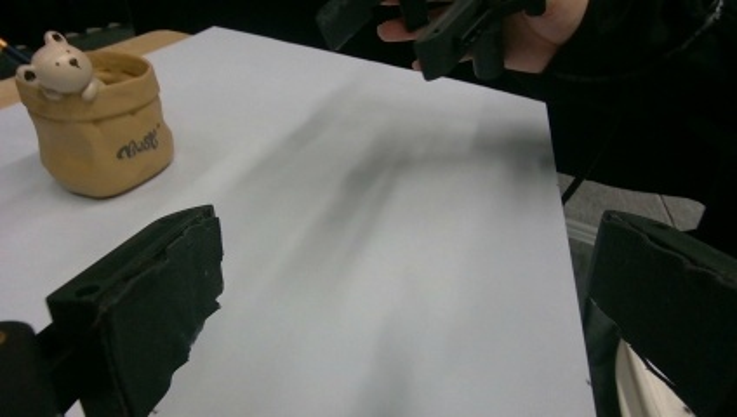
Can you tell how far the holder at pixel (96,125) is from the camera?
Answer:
23.7 centimeters
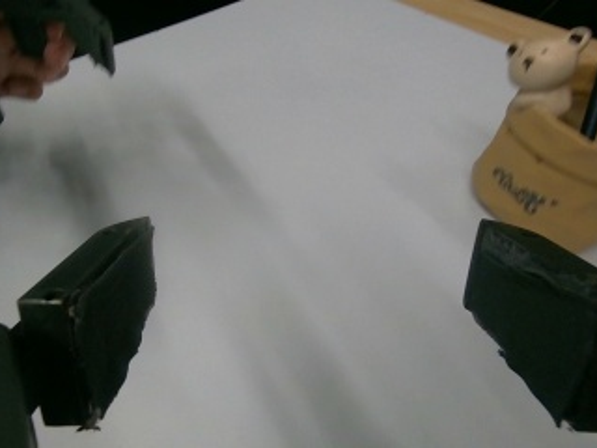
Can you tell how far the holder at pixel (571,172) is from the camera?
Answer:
19.6 centimeters
